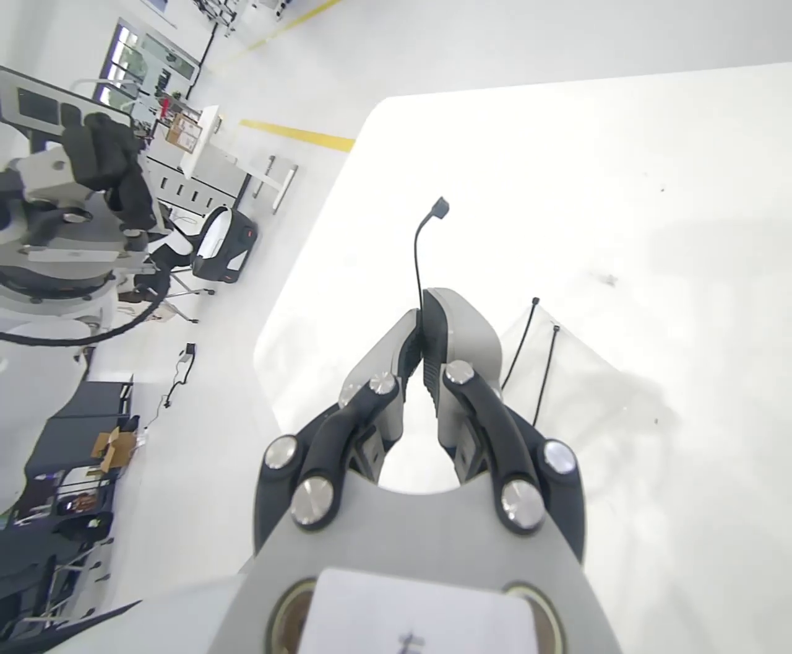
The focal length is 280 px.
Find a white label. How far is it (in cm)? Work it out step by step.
Pixel: (359, 612)
Edge pixels: (309, 611), (531, 611)
Size in pixels = 531 − 309 = 222 px
Physical size ≈ 3.5 cm
Depth = focal length × physical size / size in pixels = 280 × 3.5 / 222 = 4.4 cm
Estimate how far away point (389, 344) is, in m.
0.10
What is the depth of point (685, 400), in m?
0.18
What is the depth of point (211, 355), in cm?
280.0
